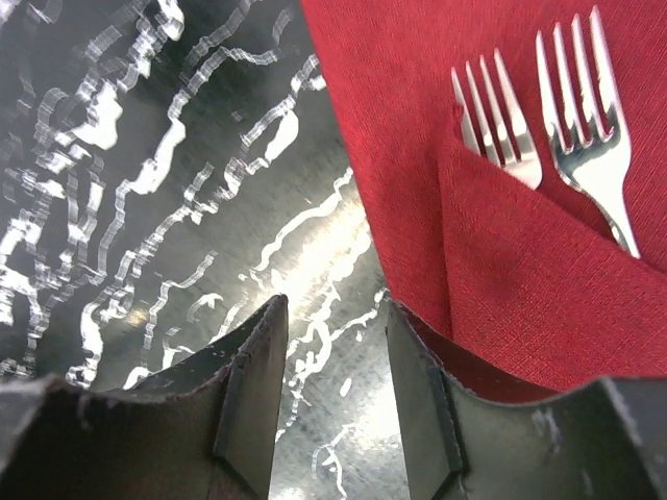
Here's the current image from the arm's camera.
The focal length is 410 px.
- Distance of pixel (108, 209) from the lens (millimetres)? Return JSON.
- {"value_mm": 259}
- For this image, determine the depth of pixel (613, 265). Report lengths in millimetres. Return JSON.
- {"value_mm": 151}
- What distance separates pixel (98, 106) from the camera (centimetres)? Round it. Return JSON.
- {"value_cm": 26}
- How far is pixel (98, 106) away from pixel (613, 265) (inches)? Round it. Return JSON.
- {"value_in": 12}
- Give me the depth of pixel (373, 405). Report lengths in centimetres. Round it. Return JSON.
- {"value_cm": 20}
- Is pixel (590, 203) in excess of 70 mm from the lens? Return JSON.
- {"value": true}
